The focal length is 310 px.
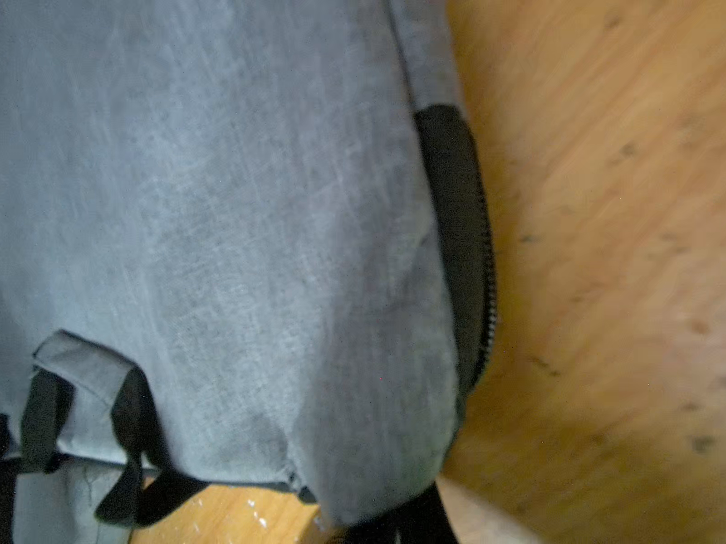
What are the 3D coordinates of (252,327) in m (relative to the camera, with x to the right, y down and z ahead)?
(-0.031, 0.015, 0.090)

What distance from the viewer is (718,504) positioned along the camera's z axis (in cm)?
5.3

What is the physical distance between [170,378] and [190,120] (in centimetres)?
8.4

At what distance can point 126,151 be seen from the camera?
4.19 inches

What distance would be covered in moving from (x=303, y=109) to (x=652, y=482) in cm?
10.8

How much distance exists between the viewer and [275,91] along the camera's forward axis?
7.5 centimetres

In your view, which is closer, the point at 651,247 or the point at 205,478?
the point at 651,247

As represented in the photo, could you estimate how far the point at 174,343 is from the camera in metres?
0.113

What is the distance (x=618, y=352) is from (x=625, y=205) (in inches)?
1.14

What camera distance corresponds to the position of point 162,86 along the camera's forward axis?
91 mm

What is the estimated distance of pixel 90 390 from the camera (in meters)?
0.165

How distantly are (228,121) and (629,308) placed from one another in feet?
0.337

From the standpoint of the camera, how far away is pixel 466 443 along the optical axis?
8.4 cm

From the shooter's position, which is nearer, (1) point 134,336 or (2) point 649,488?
(2) point 649,488

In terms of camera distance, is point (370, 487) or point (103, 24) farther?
point (103, 24)

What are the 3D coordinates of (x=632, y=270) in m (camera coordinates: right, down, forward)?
(0.055, 0.000, 0.058)

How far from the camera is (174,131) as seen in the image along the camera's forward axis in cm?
9.2
